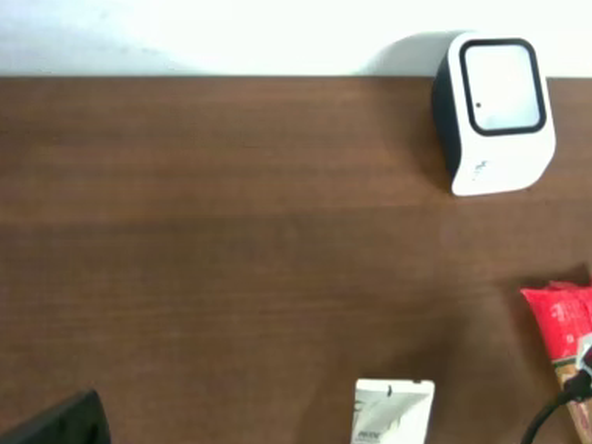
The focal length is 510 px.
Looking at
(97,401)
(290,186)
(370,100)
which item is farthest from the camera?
(370,100)

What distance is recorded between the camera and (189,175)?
466 millimetres

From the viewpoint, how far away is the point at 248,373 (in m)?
0.391

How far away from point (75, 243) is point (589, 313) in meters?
0.423

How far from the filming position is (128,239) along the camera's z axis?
0.436m

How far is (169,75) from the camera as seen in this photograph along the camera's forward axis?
513mm

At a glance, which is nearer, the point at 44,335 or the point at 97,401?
the point at 97,401

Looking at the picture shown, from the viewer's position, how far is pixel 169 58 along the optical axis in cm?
49.9

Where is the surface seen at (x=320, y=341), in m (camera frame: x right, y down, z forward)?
(0.020, 0.096, 0.403)

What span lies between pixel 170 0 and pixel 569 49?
1.294ft

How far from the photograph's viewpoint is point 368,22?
1.528ft

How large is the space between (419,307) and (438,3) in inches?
10.72

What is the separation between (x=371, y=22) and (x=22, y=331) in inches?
15.17

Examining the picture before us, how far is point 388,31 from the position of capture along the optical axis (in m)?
0.478

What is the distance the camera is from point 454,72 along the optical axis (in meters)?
0.432

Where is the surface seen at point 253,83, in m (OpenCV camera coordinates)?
(-0.040, -0.137, 0.515)

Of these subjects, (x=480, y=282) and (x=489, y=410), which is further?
(x=480, y=282)

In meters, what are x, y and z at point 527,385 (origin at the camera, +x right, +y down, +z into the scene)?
(0.191, 0.135, 0.392)

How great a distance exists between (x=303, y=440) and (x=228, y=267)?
0.490ft

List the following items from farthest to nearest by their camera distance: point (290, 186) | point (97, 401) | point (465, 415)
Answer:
1. point (290, 186)
2. point (465, 415)
3. point (97, 401)

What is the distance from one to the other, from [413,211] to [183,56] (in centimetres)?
26.1

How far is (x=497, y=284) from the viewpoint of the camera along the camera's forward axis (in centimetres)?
43.1

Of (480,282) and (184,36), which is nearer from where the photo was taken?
(480,282)
